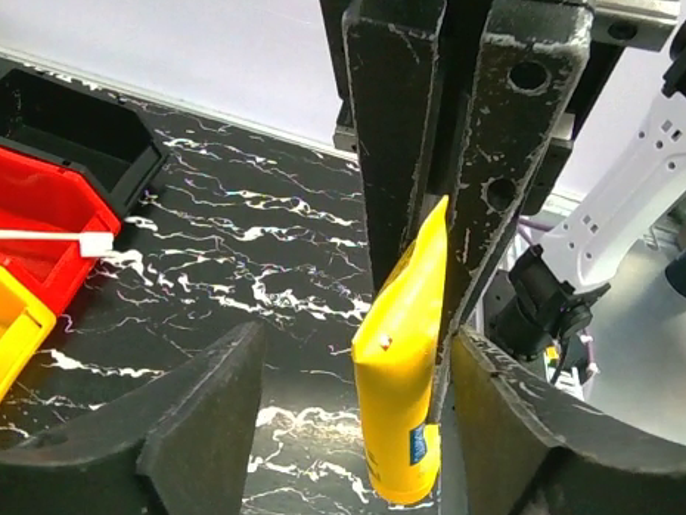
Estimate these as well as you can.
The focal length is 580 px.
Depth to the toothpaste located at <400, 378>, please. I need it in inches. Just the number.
5.4
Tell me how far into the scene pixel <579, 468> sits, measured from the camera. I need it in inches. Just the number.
2.4
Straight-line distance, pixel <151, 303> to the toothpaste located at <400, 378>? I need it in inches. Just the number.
19.0
